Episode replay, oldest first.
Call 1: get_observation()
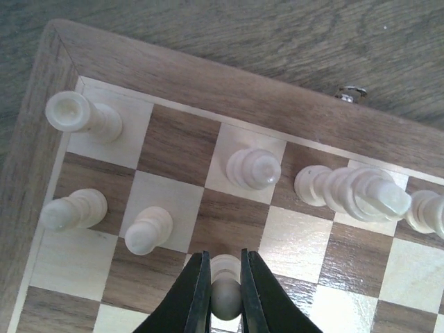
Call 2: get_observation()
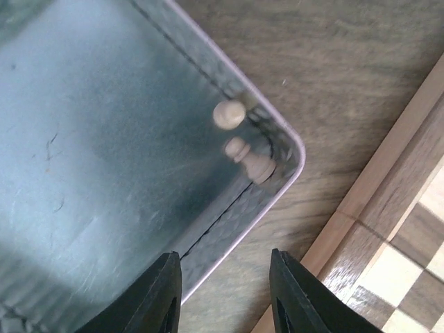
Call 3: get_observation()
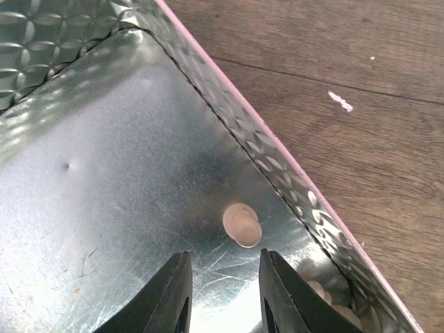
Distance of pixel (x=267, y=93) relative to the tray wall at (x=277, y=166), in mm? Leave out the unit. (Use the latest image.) 49
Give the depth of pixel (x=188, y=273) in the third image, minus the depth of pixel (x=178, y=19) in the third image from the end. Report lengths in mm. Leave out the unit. -52
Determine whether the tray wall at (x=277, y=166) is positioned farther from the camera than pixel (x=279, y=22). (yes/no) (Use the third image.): No
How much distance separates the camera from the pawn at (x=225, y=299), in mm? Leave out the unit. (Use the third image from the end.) 85
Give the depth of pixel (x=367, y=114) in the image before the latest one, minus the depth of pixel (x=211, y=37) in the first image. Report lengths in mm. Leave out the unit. 29
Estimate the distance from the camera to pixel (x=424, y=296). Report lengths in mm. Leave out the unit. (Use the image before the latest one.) 165
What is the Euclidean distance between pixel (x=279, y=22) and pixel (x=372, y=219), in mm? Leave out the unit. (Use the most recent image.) 110
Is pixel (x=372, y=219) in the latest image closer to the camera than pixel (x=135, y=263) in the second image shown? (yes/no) Yes
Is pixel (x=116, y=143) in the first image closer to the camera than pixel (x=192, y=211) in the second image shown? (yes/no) Yes
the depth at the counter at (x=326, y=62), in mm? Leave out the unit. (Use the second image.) 167
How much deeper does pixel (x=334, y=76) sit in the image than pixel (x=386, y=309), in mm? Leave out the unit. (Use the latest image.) 37
